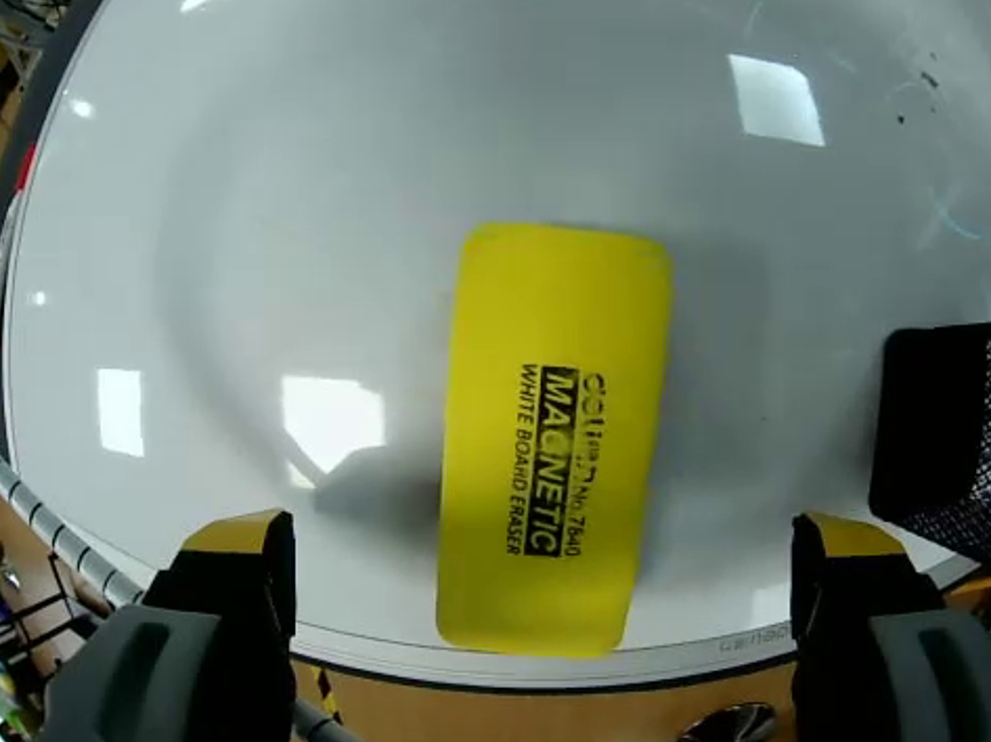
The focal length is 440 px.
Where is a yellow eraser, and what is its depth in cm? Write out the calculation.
Pixel: (558, 353)
Endpoints: (447, 431), (652, 450)
Apparent size = sqrt((652 - 447)^2 + (450 - 431)^2) = 206 px
Real size ≈ 4.8 cm
Depth = focal length * real size / apparent size = 440 * 4.8 / 206 = 10.3 cm
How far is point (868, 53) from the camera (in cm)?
13.4
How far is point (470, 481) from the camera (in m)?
0.10
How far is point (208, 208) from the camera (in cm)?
12.5
